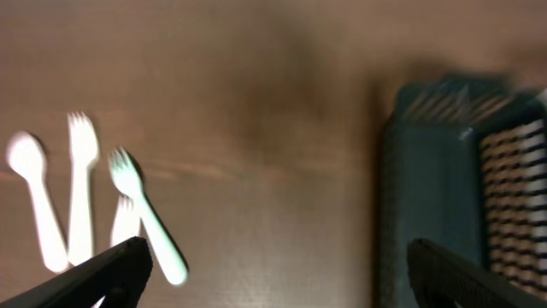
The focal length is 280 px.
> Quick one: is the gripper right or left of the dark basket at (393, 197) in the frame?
left
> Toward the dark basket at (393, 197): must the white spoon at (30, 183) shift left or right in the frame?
right
